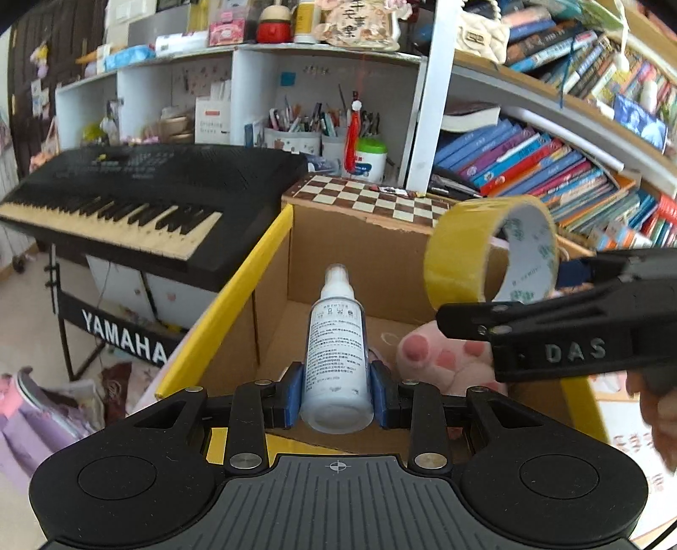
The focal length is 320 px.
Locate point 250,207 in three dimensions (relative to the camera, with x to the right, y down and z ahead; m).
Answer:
(-0.133, -0.127, 0.446)

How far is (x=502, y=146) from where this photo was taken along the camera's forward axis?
52.7 cm

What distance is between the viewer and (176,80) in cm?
73.6

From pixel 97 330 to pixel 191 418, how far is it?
0.983 m

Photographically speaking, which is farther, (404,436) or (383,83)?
(383,83)

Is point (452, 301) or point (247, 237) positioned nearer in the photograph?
point (452, 301)

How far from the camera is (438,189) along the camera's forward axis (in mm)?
569

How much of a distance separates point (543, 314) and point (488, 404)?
0.040 m

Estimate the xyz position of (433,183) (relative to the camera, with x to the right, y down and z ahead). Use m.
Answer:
(0.182, -0.211, 0.570)

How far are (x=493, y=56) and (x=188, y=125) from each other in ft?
2.436

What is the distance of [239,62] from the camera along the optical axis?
510mm

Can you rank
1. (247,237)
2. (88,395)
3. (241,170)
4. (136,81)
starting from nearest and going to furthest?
(247,237), (241,170), (136,81), (88,395)

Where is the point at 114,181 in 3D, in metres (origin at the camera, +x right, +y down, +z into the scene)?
(-0.455, -0.223, 0.489)

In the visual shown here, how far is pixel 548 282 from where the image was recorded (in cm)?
17.0

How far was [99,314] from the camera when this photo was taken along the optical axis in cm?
73.3

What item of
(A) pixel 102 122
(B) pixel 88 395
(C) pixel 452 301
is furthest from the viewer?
(B) pixel 88 395

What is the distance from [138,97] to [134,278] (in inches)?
23.98

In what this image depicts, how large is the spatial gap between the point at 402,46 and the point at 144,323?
3.982 feet

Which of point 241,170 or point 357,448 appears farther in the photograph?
point 241,170

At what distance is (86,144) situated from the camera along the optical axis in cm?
69.0

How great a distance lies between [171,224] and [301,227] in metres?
0.253

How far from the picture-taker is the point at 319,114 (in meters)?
0.681

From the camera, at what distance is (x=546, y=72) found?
404 mm
